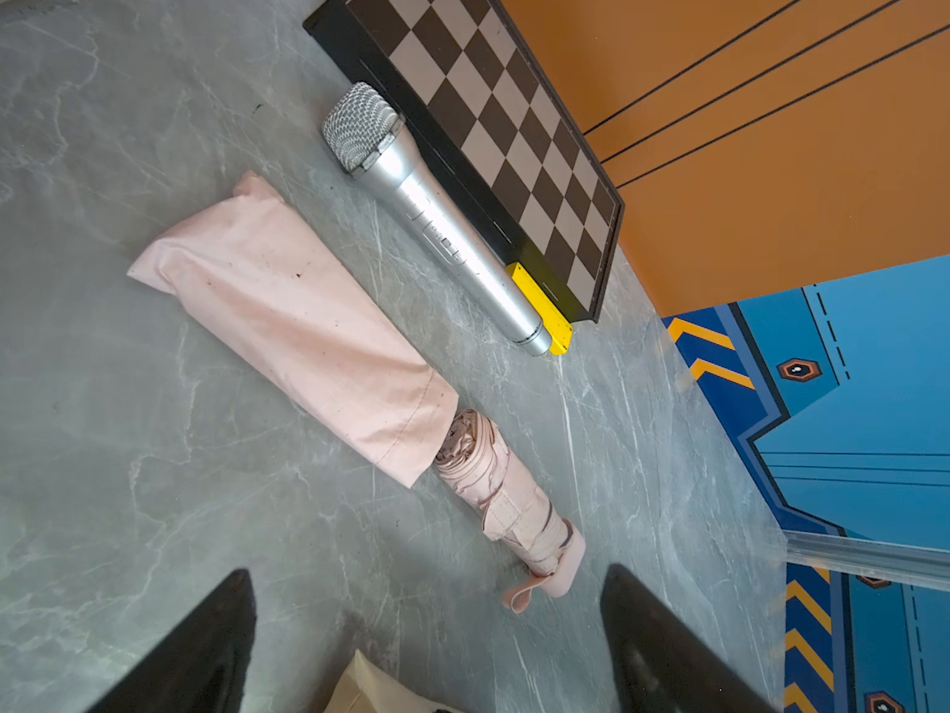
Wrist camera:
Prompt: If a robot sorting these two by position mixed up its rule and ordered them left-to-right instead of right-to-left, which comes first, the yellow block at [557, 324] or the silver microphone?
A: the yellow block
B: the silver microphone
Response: B

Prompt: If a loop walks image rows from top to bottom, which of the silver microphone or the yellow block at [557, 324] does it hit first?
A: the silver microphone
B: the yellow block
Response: A

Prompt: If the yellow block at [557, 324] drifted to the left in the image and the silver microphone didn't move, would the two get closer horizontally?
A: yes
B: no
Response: A

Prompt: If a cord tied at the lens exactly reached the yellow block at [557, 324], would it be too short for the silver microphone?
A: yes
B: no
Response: B

